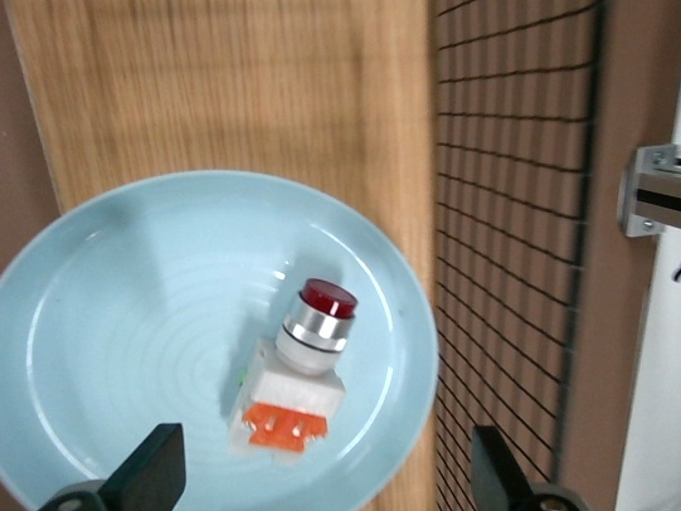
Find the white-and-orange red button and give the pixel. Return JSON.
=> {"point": [295, 383]}
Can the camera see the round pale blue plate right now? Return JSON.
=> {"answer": true}
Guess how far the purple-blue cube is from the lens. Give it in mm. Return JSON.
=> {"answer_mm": null}
